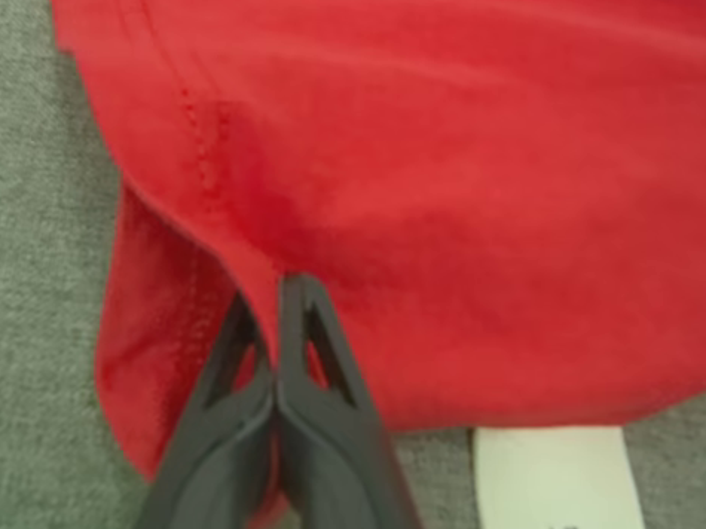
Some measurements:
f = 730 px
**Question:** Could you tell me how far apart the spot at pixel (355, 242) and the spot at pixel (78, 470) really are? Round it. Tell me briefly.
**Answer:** Roughly 2 in in a straight line.

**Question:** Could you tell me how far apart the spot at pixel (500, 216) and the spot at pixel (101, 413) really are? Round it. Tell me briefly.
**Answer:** Roughly 3 in in a straight line.

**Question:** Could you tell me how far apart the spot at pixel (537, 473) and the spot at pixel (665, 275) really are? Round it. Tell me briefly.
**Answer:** Roughly 2 in in a straight line.

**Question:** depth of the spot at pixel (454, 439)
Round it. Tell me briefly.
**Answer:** 5 in, roughly.

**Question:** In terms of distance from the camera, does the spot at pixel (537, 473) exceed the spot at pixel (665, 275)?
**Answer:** No.

